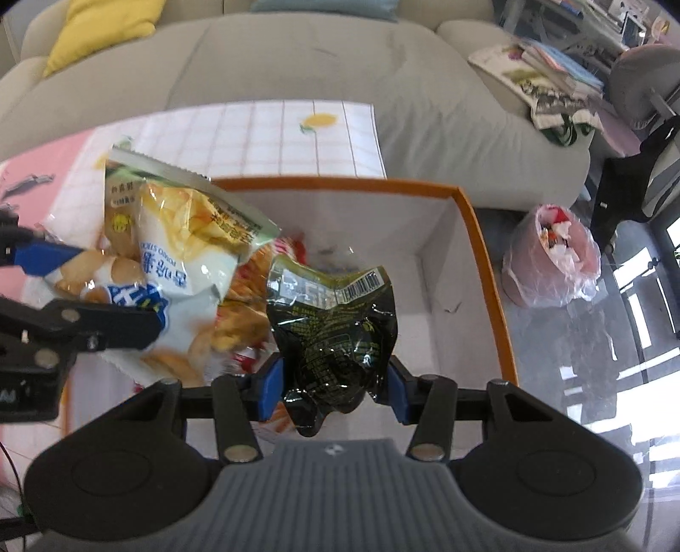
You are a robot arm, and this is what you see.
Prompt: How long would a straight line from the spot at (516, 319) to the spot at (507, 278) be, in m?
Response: It comes to 0.152 meters.

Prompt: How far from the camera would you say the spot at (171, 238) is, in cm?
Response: 12.7 centimeters, roughly.

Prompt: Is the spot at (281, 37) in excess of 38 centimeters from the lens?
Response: yes

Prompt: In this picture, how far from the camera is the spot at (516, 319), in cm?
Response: It's roughly 78.7 centimeters from the lens.

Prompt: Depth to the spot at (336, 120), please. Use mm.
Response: Roughly 441 millimeters.

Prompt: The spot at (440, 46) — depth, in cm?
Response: The camera is 65.9 centimeters from the spot at (440, 46).

